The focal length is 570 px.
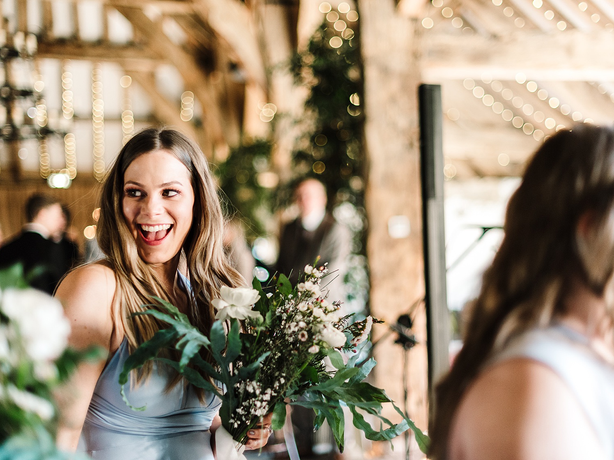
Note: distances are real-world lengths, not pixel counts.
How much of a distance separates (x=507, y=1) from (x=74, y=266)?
530cm

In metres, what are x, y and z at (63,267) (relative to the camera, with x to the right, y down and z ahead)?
(-1.90, 0.29, 4.48)

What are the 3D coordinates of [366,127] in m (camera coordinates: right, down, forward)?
(0.39, -0.67, 3.71)

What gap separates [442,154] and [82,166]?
46.7 ft

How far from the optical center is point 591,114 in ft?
22.3

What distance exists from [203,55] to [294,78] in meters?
6.26

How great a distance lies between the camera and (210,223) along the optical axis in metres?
1.46

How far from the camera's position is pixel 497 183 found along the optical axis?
10999 mm

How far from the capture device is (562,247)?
30.9 inches

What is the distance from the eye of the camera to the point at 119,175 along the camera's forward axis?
139cm

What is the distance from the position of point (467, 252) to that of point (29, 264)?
3163mm

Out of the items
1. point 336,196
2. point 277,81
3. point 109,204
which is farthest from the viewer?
point 277,81

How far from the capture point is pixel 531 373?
729mm

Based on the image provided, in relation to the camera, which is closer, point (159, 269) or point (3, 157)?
point (159, 269)

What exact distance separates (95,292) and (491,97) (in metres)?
8.79

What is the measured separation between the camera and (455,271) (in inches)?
256

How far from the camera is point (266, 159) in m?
6.67

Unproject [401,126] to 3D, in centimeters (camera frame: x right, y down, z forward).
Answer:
(61, -67, 370)

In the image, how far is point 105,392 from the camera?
1204 mm

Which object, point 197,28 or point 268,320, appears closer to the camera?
point 268,320

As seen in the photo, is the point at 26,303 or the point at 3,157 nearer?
the point at 26,303

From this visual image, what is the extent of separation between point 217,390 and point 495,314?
0.60 meters

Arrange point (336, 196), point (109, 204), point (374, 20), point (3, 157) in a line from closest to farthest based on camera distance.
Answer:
point (109, 204), point (374, 20), point (336, 196), point (3, 157)
